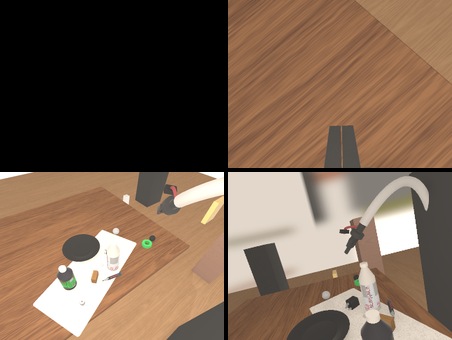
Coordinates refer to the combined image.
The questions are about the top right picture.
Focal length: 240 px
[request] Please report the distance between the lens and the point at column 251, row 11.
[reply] 38.8 cm from the camera.
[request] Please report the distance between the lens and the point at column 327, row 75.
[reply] 33.1 cm from the camera.
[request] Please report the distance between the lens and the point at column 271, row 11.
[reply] 38.2 cm from the camera.
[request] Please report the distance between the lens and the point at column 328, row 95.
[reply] 32.2 cm from the camera.
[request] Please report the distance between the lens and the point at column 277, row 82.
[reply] 34.0 cm from the camera.
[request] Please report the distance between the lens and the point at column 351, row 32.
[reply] 34.7 cm from the camera.
